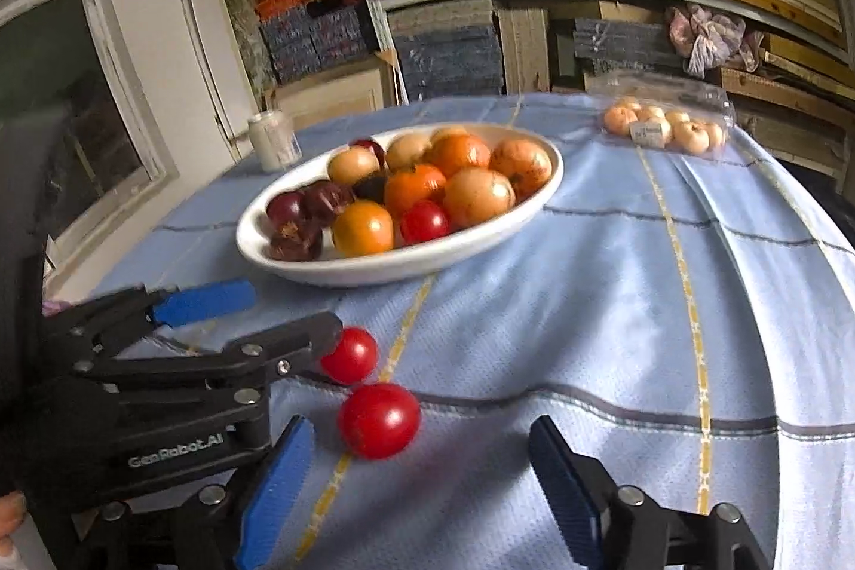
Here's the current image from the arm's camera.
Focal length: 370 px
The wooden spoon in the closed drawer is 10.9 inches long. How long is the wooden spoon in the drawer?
10.9 inches

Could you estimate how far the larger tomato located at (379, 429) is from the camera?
13.0 centimetres

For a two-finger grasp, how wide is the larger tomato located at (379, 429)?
3.2 centimetres

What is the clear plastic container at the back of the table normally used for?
Holding and protecting food

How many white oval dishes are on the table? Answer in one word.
One

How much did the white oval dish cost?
I can't tell the dish's price from the photo.

